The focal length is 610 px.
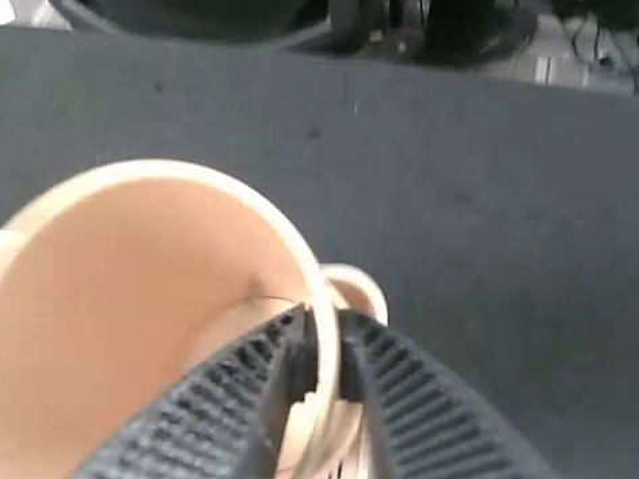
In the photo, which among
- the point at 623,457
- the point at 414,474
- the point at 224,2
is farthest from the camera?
the point at 224,2

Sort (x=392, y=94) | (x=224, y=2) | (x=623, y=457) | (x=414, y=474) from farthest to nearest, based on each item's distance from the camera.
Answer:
(x=224, y=2) > (x=392, y=94) > (x=623, y=457) > (x=414, y=474)

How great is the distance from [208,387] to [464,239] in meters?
0.256

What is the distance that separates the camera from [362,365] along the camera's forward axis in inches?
4.39

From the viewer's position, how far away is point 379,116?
366 millimetres

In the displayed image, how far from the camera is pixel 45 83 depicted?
0.409 metres

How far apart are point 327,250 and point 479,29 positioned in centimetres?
82.1

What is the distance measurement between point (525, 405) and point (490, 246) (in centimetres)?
8.4

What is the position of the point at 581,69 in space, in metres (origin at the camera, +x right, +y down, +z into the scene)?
(0.458, -0.297, 1.054)

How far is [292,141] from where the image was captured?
0.370 metres

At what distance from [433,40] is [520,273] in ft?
2.664

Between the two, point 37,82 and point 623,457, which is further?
point 37,82

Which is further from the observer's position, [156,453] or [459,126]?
[459,126]

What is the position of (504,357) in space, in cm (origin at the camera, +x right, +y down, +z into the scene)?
(9.5, 6.1, 31.5)

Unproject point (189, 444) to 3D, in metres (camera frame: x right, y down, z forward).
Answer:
(-0.019, 0.030, 0.091)

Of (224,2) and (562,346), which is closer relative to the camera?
(562,346)

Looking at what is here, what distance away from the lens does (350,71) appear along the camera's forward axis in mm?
379

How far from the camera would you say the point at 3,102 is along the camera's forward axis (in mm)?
409

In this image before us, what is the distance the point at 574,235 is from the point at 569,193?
0.024m

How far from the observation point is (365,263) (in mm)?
341

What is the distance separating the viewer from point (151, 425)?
9.4cm

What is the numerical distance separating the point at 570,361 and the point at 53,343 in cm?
24.7

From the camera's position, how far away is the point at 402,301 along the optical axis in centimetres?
33.2
